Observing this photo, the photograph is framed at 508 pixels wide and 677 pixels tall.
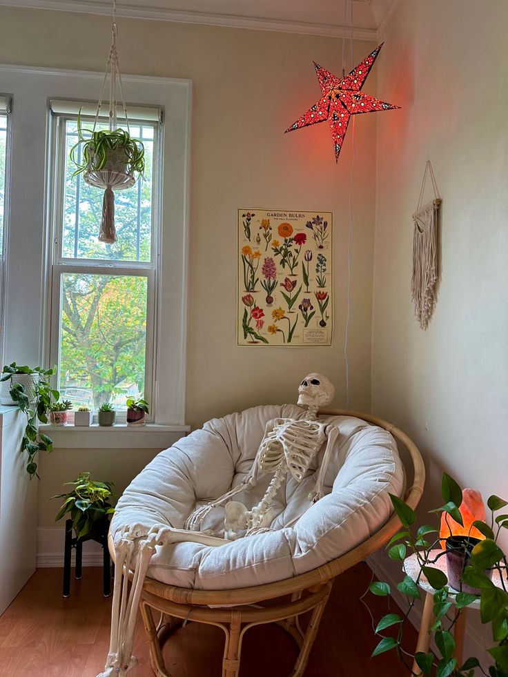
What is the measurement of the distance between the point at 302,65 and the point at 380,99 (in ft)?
1.57

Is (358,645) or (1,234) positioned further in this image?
(1,234)

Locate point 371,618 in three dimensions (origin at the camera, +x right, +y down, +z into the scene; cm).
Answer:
(51, 122, 212)

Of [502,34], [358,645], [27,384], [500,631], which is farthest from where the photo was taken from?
[27,384]

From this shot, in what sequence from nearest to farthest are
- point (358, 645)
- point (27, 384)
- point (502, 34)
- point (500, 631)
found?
point (500, 631)
point (502, 34)
point (358, 645)
point (27, 384)

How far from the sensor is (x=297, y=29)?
8.93 feet

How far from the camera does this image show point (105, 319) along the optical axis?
8.80ft

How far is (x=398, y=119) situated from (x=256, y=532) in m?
2.08

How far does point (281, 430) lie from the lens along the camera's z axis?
217 centimetres

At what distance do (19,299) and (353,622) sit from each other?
2.24m

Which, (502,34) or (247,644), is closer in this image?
(502,34)

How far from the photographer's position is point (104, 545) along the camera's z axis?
2.27m

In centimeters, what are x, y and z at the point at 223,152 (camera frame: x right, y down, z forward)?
(-17, -103, 269)

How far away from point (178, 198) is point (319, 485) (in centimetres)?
167

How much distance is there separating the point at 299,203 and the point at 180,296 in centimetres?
84

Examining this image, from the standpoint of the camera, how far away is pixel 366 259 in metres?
2.78

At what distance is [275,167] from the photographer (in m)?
2.71

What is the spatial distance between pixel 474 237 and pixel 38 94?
2315mm

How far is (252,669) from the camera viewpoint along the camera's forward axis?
1.80 m

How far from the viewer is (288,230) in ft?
8.87

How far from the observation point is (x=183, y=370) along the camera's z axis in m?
2.64

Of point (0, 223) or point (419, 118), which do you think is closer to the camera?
point (419, 118)

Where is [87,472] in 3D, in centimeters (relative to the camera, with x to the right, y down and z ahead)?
(-88, 70, 255)
